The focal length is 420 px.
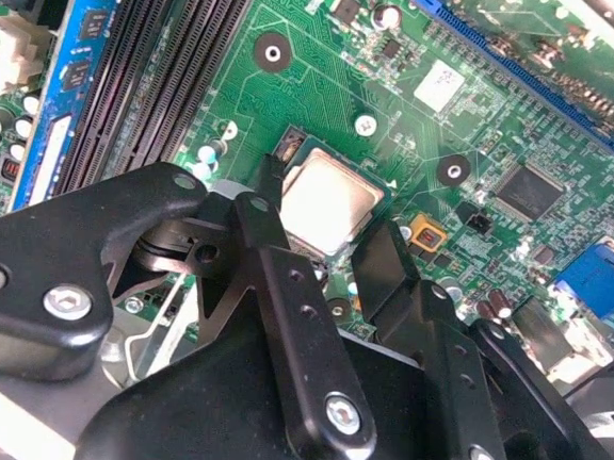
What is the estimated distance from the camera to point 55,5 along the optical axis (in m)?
0.113

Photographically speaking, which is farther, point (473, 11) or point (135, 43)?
point (135, 43)

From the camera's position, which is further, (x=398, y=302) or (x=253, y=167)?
(x=253, y=167)

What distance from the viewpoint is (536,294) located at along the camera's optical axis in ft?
0.588

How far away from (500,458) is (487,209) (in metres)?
0.104

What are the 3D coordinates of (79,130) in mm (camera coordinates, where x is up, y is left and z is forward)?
(33, 76, 138)

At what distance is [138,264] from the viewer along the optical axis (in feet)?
0.340

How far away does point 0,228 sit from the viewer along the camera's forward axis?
6.8 centimetres

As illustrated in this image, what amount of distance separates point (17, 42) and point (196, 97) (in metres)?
0.050

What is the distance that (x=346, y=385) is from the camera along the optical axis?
2.74 inches

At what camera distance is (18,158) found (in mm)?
137

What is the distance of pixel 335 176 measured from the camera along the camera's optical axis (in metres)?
0.148

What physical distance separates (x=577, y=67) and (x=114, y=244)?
0.100 m

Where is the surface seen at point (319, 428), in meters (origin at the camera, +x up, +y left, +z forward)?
(-0.029, -0.002, 0.060)

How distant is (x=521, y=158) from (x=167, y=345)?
0.146 metres

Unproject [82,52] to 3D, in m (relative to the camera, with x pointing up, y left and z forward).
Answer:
(0.048, 0.061, 0.113)

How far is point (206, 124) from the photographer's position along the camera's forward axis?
5.66 inches

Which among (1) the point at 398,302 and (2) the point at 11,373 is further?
(1) the point at 398,302

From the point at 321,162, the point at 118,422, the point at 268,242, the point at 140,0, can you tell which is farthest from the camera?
the point at 321,162

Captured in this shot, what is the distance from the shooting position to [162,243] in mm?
103

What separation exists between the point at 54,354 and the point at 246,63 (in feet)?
0.345

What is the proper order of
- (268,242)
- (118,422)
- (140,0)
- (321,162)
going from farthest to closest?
(321,162), (140,0), (268,242), (118,422)

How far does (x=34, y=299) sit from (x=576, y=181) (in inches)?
6.64
